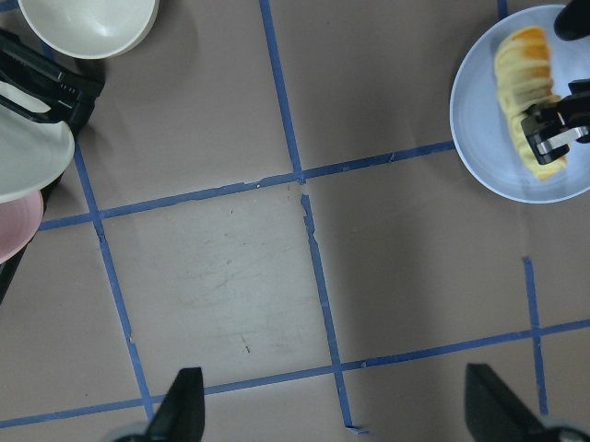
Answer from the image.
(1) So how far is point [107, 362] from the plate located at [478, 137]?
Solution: 512 mm
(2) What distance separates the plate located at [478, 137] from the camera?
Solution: 466 mm
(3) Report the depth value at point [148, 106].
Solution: 473 mm
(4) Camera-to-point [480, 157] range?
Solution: 468 mm
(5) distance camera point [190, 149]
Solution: 481 mm
